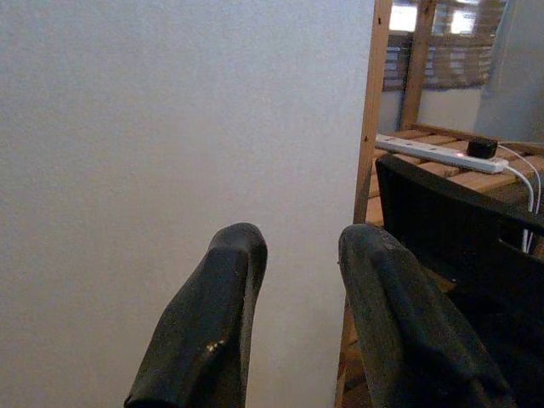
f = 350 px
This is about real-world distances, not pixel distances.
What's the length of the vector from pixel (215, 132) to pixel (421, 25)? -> 117.2 centimeters.
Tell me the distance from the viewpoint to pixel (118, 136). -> 24.8 centimeters.
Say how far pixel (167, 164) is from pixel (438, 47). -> 128.2 centimeters.
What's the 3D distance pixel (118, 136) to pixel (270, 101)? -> 12.7 centimeters.
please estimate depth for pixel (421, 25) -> 116.8 centimeters.
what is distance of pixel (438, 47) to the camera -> 123.3 centimeters.
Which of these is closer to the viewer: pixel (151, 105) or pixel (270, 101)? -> Pixel (151, 105).
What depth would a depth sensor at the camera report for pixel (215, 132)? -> 28.6 centimeters.
